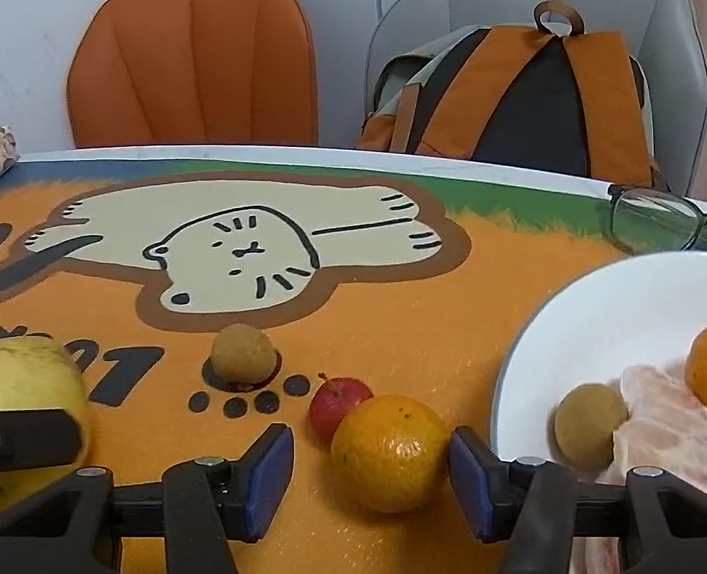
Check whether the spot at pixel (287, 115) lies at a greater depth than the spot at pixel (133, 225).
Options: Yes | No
Yes
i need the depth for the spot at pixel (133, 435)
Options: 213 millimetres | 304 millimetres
213 millimetres
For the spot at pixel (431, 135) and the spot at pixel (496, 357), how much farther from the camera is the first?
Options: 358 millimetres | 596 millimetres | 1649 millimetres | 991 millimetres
358 millimetres
